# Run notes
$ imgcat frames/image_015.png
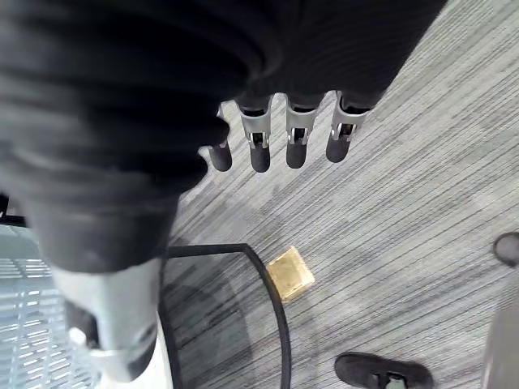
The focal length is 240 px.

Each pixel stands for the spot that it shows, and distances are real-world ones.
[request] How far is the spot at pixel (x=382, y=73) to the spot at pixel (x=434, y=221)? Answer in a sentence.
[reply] The segment joining the spot at pixel (x=382, y=73) and the spot at pixel (x=434, y=221) has a length of 554 mm.
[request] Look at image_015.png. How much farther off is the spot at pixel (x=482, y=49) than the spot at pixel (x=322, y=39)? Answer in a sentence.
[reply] Relative to the camera, the spot at pixel (x=482, y=49) is deeper than the spot at pixel (x=322, y=39) by 446 mm.
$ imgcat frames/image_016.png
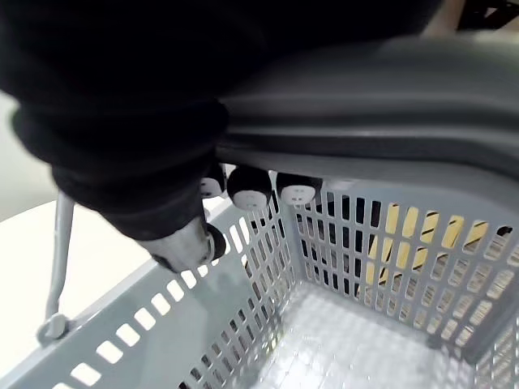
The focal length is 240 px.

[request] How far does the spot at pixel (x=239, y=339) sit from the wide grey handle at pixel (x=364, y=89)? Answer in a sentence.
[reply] The distance from the wide grey handle at pixel (x=364, y=89) to the spot at pixel (x=239, y=339) is 277 mm.
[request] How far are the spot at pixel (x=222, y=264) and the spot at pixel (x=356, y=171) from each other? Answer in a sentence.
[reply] The distance of the spot at pixel (x=222, y=264) from the spot at pixel (x=356, y=171) is about 170 mm.
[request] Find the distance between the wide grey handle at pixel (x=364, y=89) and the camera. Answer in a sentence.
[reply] The distance between the camera and the wide grey handle at pixel (x=364, y=89) comes out to 50 mm.
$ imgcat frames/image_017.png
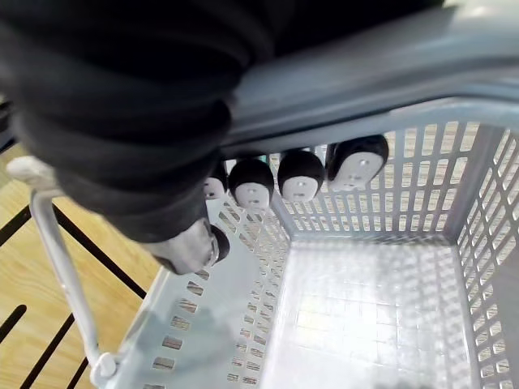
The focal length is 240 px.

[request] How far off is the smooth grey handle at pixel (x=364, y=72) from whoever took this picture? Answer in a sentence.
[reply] The smooth grey handle at pixel (x=364, y=72) appears at a camera distance of 55 mm.
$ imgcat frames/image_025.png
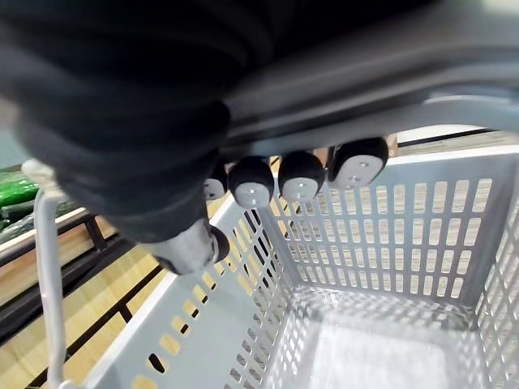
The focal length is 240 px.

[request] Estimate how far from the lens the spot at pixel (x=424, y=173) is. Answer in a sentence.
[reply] The camera is separated from the spot at pixel (x=424, y=173) by 219 mm.
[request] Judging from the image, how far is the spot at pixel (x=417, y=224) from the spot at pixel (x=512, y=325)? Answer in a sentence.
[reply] The Euclidean distance from the spot at pixel (x=417, y=224) to the spot at pixel (x=512, y=325) measures 107 mm.
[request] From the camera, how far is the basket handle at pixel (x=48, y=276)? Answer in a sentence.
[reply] The depth of the basket handle at pixel (x=48, y=276) is 126 mm.
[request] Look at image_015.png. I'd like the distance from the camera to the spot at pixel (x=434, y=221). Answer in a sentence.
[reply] The camera is separated from the spot at pixel (x=434, y=221) by 513 mm.
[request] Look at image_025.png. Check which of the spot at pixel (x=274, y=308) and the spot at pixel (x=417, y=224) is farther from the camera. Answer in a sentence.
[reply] Of the spot at pixel (x=274, y=308) and the spot at pixel (x=417, y=224), the camera is farther from the spot at pixel (x=274, y=308).
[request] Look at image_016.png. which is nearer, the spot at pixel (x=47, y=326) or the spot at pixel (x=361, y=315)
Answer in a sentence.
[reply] Looking at the spot at pixel (x=47, y=326) and the spot at pixel (x=361, y=315), what sits nearer the lens is the spot at pixel (x=47, y=326).
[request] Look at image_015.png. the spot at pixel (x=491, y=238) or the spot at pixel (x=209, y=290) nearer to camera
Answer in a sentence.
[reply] Between the spot at pixel (x=491, y=238) and the spot at pixel (x=209, y=290), the one closer to the camera is the spot at pixel (x=491, y=238).
